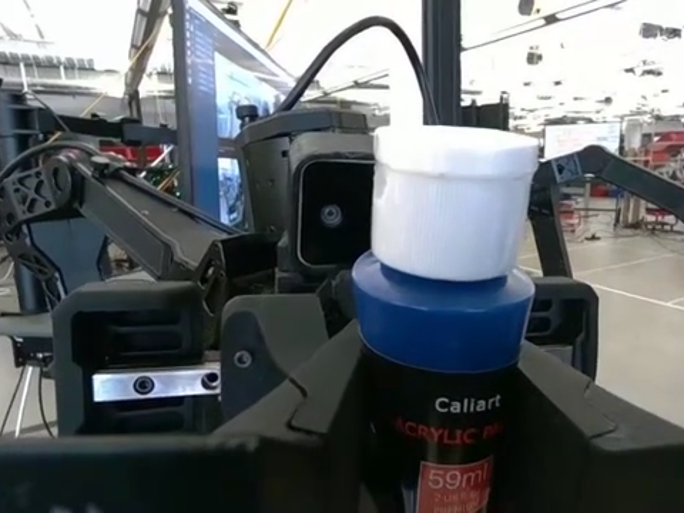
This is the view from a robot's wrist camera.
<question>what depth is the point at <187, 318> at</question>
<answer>About 0.154 meters.</answer>
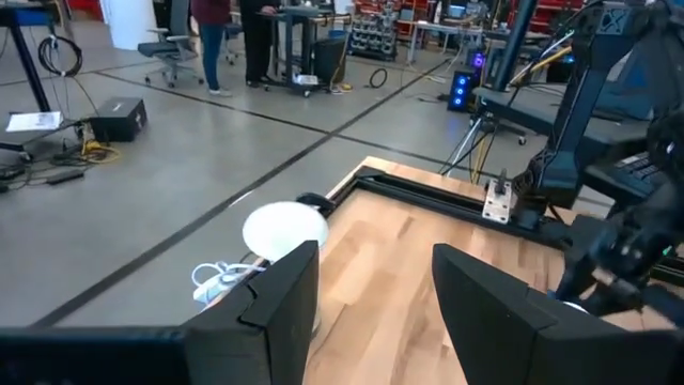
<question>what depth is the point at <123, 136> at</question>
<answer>About 2.782 meters.</answer>
